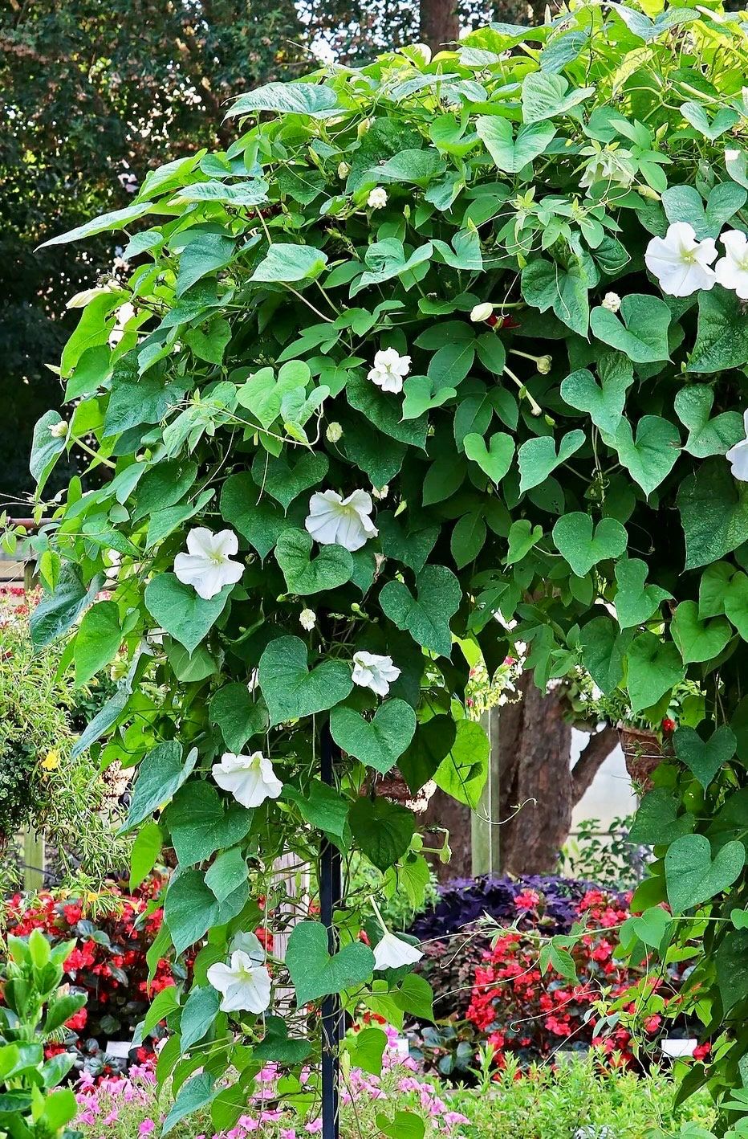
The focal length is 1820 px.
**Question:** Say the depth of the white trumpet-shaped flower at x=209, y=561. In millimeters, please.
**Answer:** 3304 millimeters

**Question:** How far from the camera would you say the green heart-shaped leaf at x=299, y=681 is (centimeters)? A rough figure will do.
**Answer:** 330 centimeters

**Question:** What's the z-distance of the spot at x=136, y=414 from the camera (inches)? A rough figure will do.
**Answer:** 133 inches

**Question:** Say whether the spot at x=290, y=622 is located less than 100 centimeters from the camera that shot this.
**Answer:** No

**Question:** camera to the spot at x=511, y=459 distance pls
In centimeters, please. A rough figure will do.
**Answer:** 327 centimeters

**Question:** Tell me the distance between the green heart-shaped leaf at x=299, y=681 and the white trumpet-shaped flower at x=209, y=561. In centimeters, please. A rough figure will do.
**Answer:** 27 centimeters

